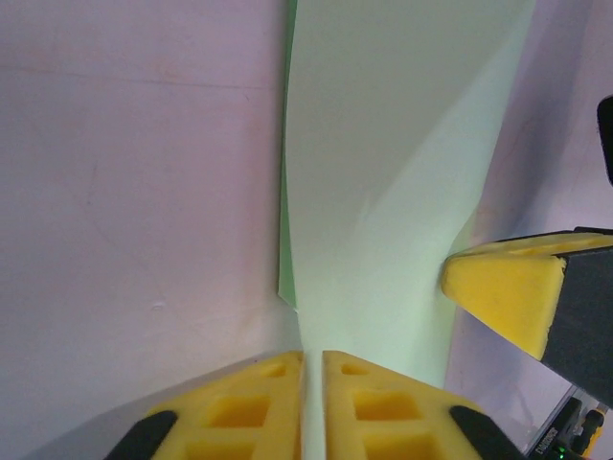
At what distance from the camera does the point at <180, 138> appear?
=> Estimated at 2.8 inches.
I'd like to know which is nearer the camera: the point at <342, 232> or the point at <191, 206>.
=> Closer: the point at <191, 206>
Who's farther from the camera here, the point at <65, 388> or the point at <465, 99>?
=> The more distant is the point at <465, 99>.
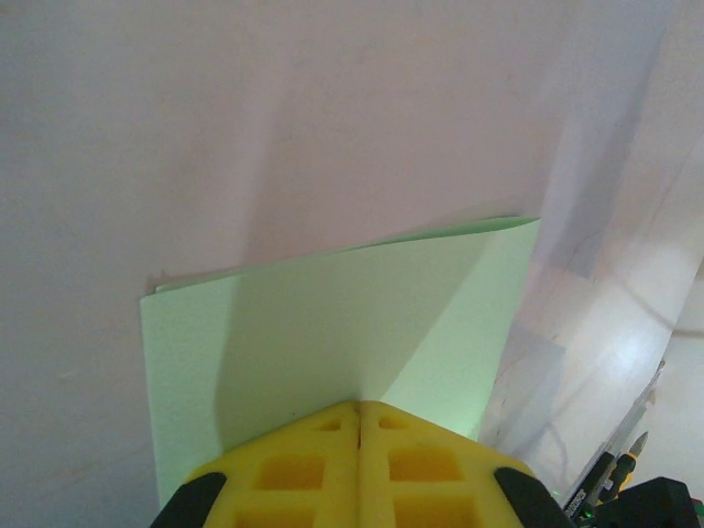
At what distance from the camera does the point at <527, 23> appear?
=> Estimated at 3.5 inches.
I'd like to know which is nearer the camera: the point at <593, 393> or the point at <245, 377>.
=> Closer: the point at <245, 377>
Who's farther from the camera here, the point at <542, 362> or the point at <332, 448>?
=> The more distant is the point at <542, 362>.
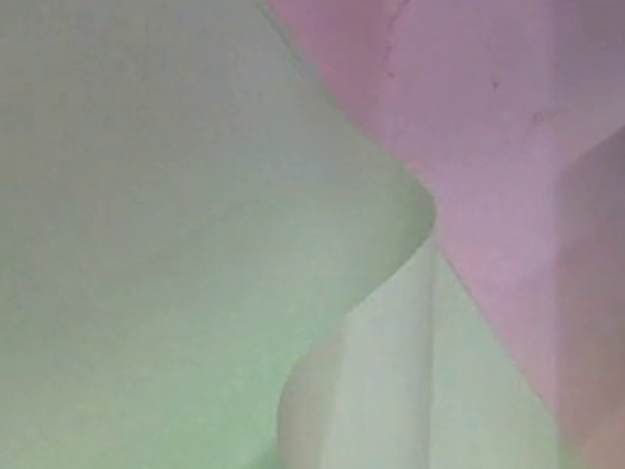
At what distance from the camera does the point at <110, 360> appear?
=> Estimated at 4.9 inches.
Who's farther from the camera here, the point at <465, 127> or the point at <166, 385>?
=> The more distant is the point at <465, 127>.
